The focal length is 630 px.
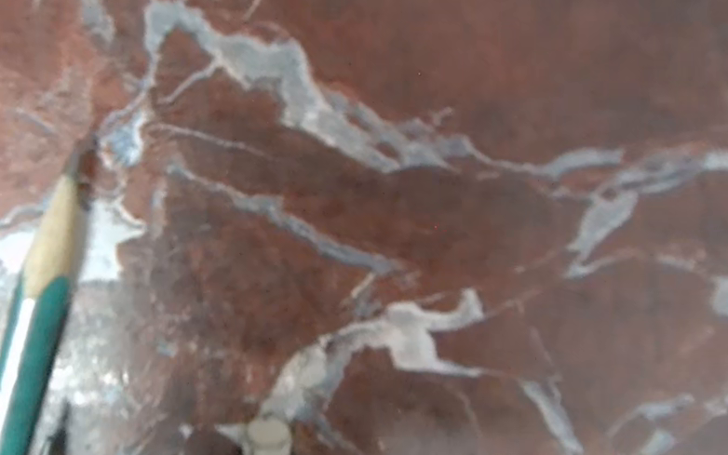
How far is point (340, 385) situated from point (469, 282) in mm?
24

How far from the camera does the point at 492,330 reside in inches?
3.89

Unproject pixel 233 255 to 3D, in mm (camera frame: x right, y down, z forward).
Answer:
(-19, 4, 90)

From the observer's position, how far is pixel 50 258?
83 mm

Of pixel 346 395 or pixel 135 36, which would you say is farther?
pixel 346 395

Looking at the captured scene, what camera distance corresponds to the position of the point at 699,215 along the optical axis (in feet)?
0.318

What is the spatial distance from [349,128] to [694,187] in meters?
0.048

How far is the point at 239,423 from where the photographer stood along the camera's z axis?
0.323ft

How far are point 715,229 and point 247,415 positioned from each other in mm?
72

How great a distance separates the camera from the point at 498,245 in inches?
3.72

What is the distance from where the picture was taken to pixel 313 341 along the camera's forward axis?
0.314 ft

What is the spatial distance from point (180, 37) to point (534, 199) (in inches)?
2.10

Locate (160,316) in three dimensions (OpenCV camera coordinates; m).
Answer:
(-0.030, 0.012, 0.091)

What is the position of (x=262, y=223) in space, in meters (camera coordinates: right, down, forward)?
(-0.015, -0.001, 0.089)

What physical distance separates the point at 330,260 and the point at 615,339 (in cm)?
4.3

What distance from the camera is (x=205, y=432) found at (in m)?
0.098

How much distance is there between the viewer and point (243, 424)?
0.099m

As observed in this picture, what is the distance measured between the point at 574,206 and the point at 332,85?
38 mm

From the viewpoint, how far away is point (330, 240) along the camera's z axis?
91mm

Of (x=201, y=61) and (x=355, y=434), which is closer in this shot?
(x=201, y=61)
